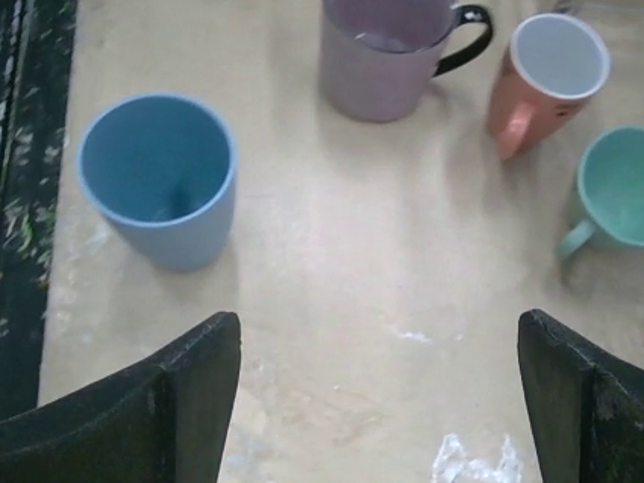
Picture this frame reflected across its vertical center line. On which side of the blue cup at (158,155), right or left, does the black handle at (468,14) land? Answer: left
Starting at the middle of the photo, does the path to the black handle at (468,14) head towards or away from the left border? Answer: away from
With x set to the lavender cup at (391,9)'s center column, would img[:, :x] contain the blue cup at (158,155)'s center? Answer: yes
